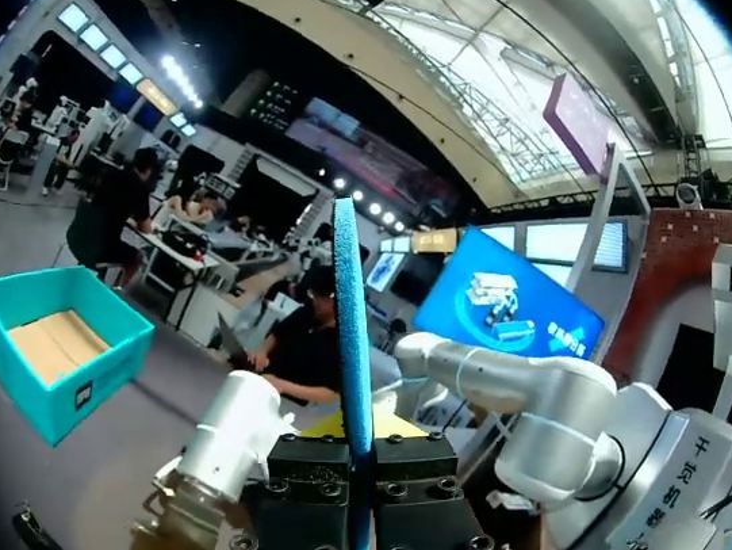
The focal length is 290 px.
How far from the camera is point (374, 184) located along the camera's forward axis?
5598mm

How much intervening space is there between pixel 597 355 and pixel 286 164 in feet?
18.285

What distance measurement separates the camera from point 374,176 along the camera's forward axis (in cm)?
555.4

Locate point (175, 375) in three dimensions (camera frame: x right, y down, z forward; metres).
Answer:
(-0.520, 0.263, 0.616)

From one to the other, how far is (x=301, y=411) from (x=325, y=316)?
22.82 inches

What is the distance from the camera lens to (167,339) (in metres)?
0.736

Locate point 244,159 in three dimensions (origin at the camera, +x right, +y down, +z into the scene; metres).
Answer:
(-2.343, -2.286, 4.896)

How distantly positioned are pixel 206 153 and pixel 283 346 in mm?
5011

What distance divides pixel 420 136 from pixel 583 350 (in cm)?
541.8

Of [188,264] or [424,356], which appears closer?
[424,356]

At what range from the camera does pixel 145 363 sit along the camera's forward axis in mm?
561

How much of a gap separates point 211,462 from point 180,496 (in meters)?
0.070

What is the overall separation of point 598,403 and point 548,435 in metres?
0.071

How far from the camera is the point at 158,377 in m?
0.559

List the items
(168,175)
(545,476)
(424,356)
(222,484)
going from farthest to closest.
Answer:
(168,175), (424,356), (222,484), (545,476)

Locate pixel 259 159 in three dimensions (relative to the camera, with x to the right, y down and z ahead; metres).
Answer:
(-2.050, -2.272, 4.966)

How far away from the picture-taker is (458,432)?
197.6cm

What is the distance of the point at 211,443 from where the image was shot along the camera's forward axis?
0.279m

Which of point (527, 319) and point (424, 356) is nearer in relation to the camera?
point (424, 356)

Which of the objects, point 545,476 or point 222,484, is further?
point 222,484

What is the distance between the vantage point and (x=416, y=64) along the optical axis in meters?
4.535

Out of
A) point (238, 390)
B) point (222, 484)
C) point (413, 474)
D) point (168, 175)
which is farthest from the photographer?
point (168, 175)

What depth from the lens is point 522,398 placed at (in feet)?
1.039
